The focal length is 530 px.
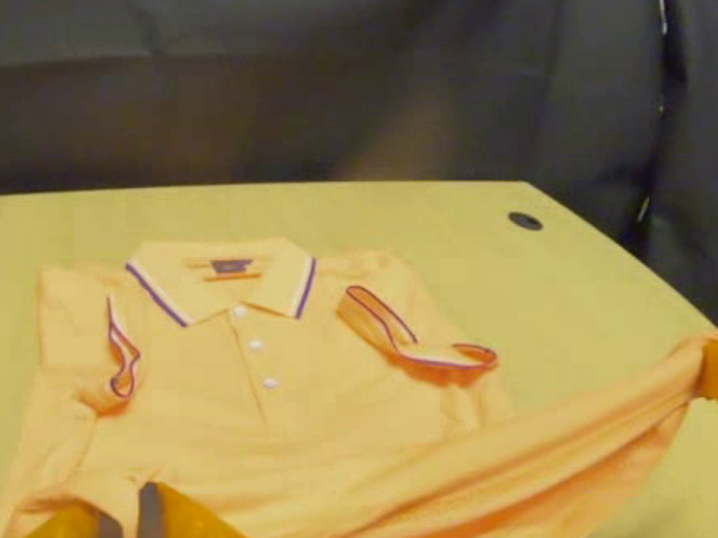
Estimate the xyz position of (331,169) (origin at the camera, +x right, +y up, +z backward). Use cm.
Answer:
(-3.6, 16.6, -77.1)

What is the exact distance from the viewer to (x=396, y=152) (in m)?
0.795

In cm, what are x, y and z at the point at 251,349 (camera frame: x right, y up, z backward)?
(-8.1, -7.0, -39.2)

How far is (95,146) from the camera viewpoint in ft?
1.979

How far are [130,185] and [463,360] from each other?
511 millimetres

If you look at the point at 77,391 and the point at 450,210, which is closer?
the point at 77,391

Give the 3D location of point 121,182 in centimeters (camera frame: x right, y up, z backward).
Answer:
(-31.5, 13.6, -64.5)

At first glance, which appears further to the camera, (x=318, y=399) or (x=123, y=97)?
(x=123, y=97)

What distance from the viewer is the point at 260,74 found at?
0.656m

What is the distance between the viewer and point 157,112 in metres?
0.619

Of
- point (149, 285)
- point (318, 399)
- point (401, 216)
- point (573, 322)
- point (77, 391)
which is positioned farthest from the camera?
point (401, 216)

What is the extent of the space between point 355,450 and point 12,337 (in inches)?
11.02

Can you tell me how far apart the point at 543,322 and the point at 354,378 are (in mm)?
238

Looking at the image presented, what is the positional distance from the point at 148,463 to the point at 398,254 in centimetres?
37.3

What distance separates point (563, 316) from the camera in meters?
0.535

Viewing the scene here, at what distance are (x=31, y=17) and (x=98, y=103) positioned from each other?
0.161 meters

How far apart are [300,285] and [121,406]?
0.210m

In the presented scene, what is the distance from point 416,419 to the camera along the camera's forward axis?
363mm

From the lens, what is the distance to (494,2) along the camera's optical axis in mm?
693

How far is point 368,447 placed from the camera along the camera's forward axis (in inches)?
13.01

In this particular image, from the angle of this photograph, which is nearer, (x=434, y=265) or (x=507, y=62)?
(x=434, y=265)

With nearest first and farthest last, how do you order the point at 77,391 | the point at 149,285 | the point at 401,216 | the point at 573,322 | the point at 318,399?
the point at 77,391, the point at 318,399, the point at 149,285, the point at 573,322, the point at 401,216

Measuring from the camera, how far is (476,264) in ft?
1.962
